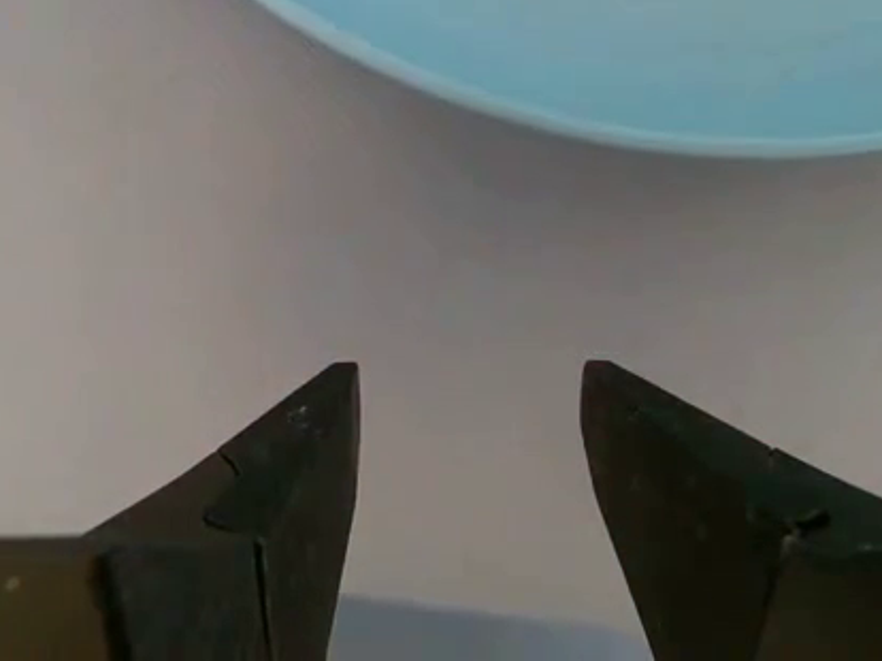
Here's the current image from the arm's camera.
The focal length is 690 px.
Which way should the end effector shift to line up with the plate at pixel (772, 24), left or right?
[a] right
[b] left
a

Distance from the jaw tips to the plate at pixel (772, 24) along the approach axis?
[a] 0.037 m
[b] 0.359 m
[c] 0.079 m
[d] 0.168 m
a

